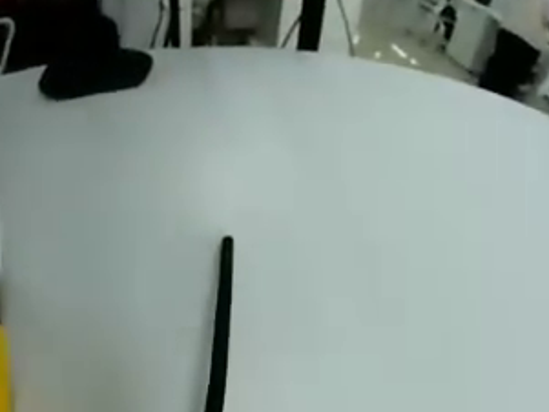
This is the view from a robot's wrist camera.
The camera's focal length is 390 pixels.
Camera distance of the spot at pixel 223,241? Answer in centimeters. -> ~19.0 cm
How far off is the spot at pixel 50,370 from the spot at pixel 405,113? Answer in centimeters. -> ~36.1 cm
Give me the range from the camera to the spot at pixel 447,405. Answer in centimeters. -> ~14.9 cm
